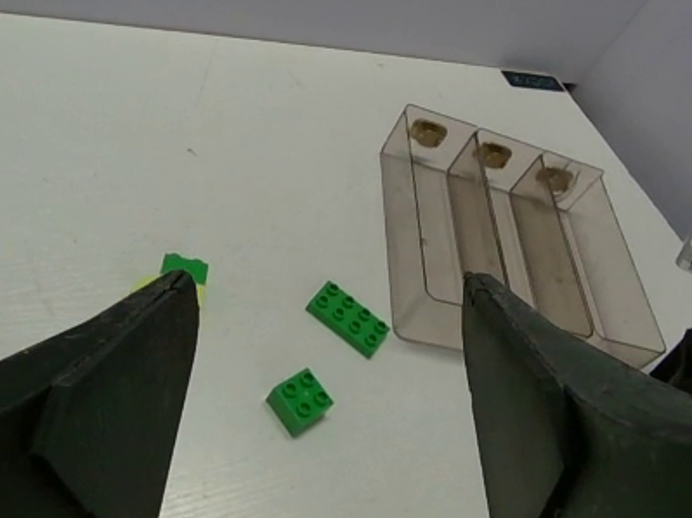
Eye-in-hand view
1. How far from the camera would you say the spot at (65, 110) is? Report lengths in millimetres.
about 561 mm
2. How far from the camera would you say the spot at (269, 385) is? Report lengths in millimetres.
about 488 mm
3. How far from the camera would you say the spot at (195, 503) is? Report lengths in millimetres.
about 420 mm
4. How far from the camera would you say the spot at (434, 397) is? Report lengths in millimetres.
about 539 mm
5. How far from the camera would you say the spot at (51, 80) is? Report lengths in millimetres.
about 574 mm
6. How far from the camera would you say the spot at (247, 215) is? Report lengths in millimetres.
about 573 mm
